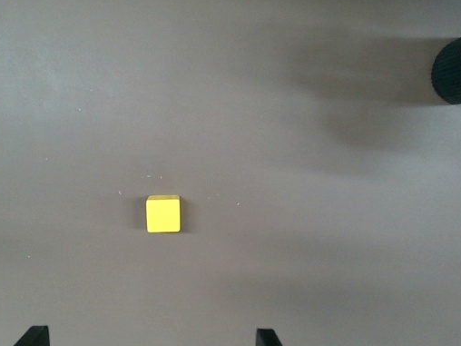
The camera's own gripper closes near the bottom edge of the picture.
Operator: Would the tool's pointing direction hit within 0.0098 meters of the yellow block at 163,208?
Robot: No
